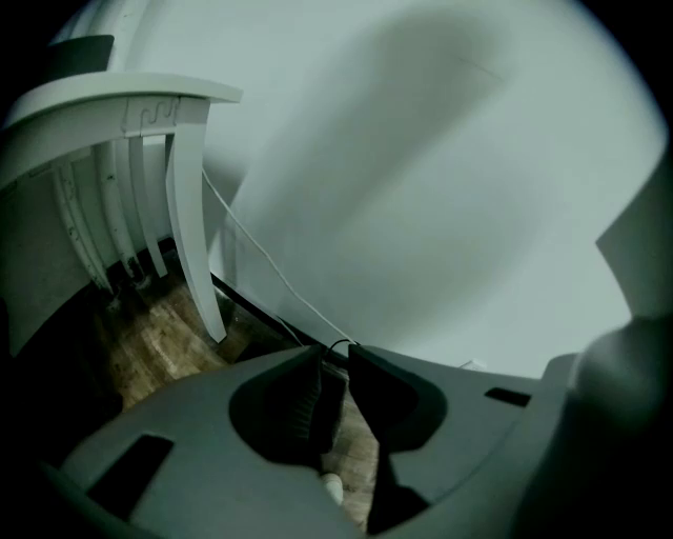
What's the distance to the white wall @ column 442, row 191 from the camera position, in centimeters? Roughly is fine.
24

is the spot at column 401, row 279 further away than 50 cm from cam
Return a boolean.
False

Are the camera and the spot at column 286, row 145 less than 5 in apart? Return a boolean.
False

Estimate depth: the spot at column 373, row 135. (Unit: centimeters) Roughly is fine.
23

